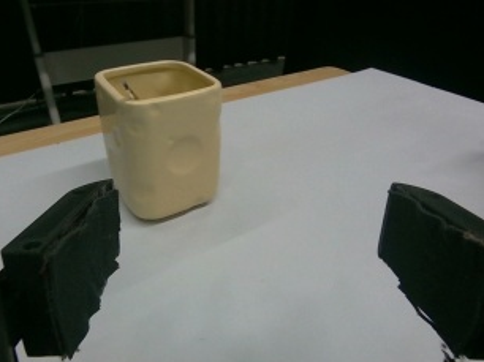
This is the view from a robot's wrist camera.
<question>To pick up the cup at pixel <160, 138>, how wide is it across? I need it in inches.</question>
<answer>~3.8 in</answer>
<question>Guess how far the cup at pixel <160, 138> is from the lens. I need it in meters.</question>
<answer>~0.247 m</answer>
